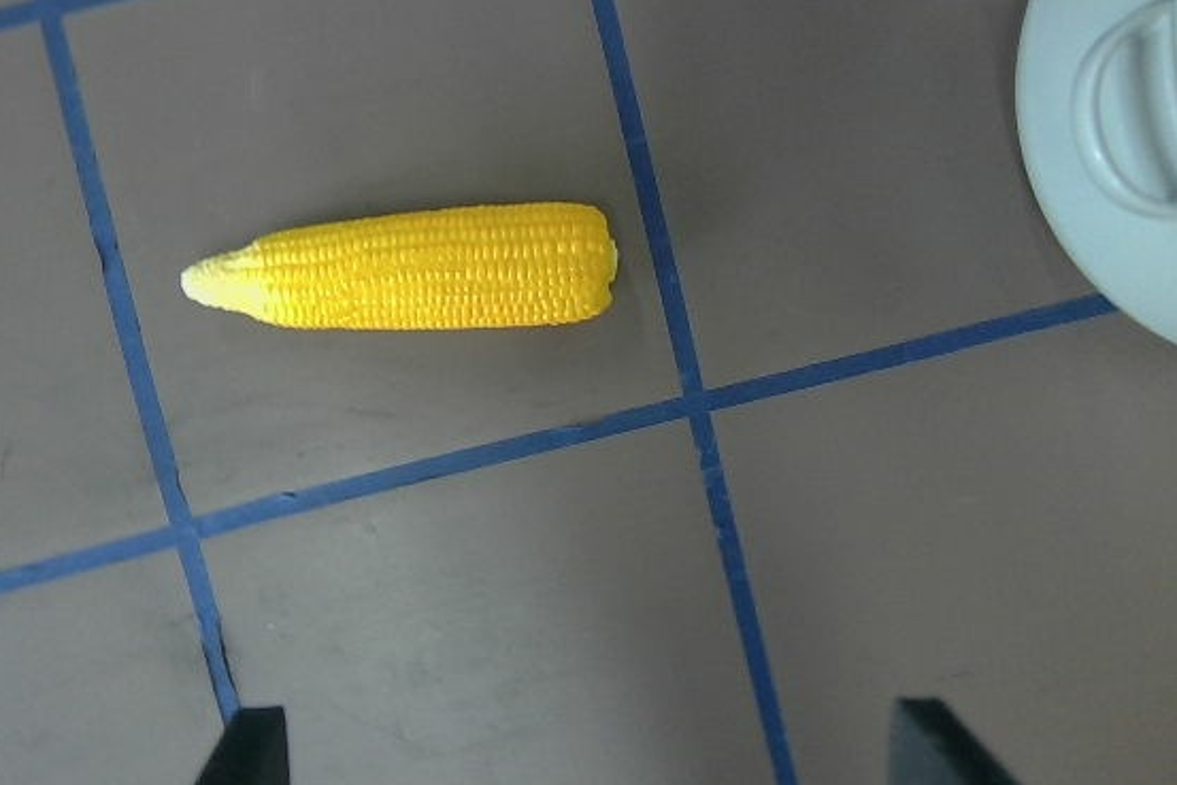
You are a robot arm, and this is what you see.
If the lid were picked up and set down at the corn, it would have traveled across the image to the left.
The way the corn must go, vertically in the frame, to land at the lid is up.
